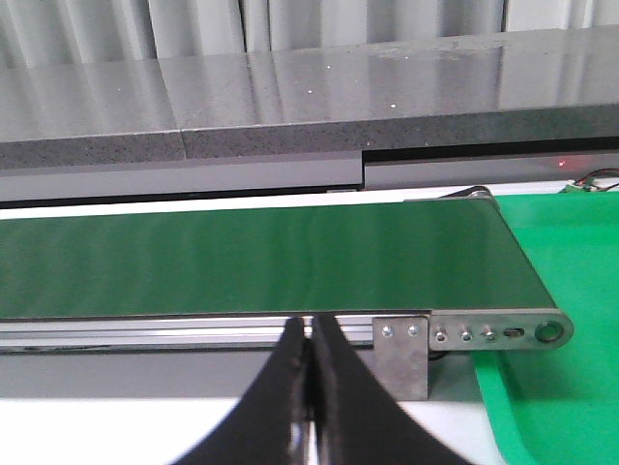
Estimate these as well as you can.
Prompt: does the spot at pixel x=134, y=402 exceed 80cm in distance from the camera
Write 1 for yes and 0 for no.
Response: 0

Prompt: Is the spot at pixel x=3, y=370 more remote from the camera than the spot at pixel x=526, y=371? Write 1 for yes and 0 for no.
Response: 1

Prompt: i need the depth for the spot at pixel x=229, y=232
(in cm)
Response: 40.1cm

